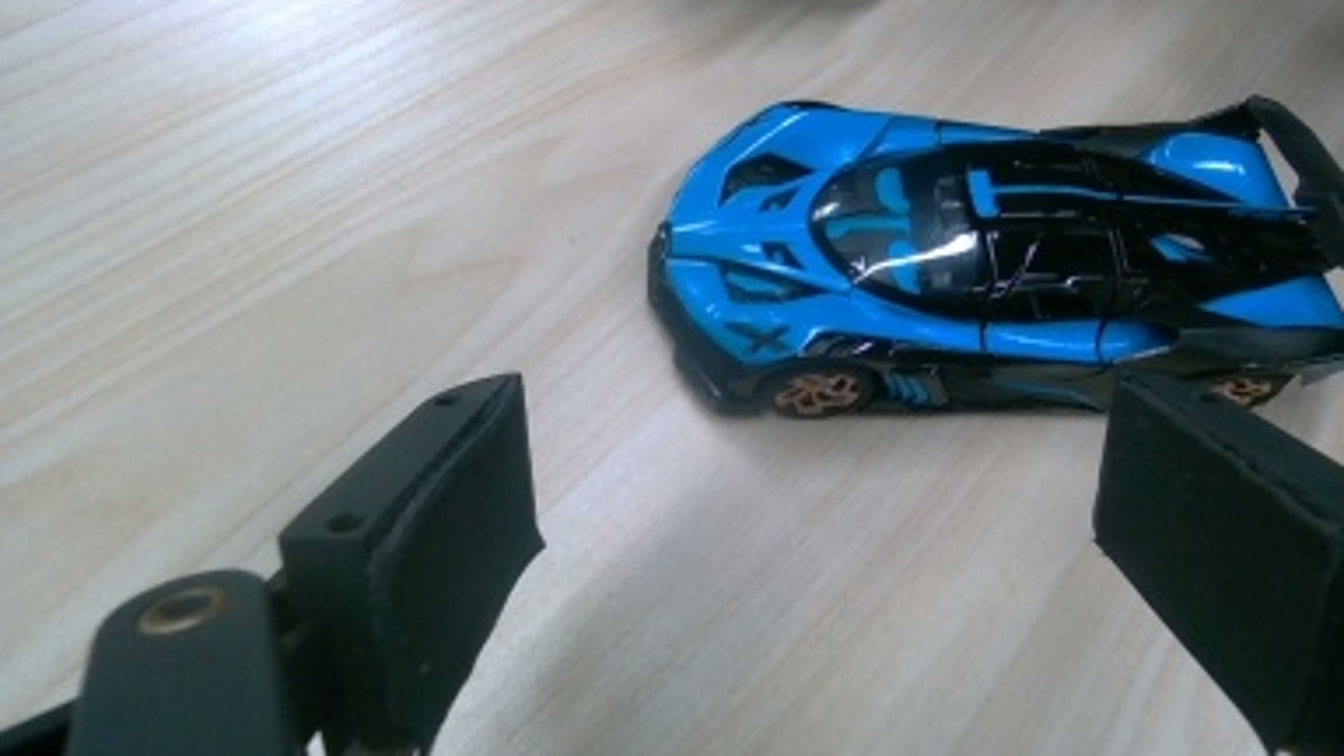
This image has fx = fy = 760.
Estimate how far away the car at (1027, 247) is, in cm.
16.4
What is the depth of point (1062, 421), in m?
0.167
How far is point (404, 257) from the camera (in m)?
0.166
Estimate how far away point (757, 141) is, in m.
0.165
